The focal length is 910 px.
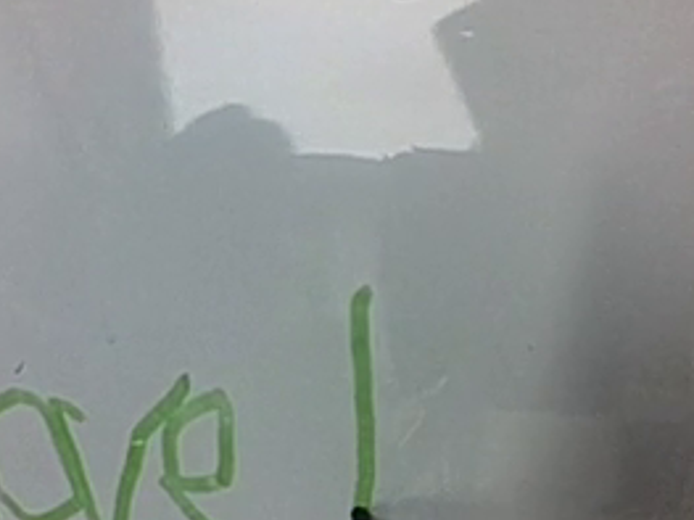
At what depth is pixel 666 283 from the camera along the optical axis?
12.0cm

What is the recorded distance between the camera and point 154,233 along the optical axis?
133 mm

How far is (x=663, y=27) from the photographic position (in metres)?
0.110

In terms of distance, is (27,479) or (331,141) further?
(27,479)

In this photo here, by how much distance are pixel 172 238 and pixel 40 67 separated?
0.033 m

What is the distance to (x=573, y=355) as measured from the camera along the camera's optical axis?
12.6cm

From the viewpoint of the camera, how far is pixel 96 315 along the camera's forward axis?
14.0 cm

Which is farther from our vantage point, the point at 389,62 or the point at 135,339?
the point at 135,339

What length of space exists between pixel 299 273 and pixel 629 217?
47 mm

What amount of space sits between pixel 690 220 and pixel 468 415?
4.3 centimetres

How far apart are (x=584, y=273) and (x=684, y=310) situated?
0.015 m

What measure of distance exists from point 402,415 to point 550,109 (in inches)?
1.98

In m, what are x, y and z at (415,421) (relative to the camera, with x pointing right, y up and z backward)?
(0.010, -0.024, -0.134)

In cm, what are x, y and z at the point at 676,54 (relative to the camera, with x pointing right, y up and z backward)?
(4.2, 2.7, -11.0)

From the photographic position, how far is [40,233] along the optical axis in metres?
0.137

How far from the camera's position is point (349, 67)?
0.120 m

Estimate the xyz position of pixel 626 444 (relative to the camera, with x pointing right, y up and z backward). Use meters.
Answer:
(0.041, -0.027, -0.129)

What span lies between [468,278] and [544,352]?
0.015m

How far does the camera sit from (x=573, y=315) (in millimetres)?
124

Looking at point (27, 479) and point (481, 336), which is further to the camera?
point (27, 479)

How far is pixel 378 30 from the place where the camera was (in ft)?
0.385
